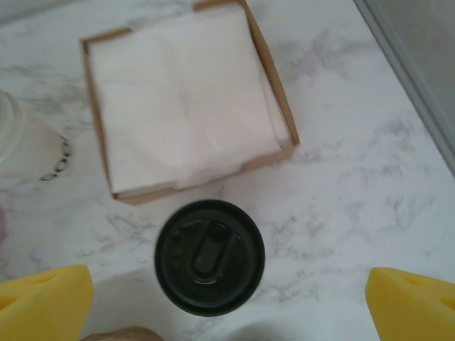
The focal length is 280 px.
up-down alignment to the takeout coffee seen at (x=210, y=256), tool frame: Down by 3.0 inches
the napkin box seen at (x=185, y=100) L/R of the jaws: Left
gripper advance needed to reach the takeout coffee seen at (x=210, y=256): 3.6 inches
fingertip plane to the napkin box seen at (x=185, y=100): 10.3 inches
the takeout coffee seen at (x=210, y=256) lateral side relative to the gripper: Left
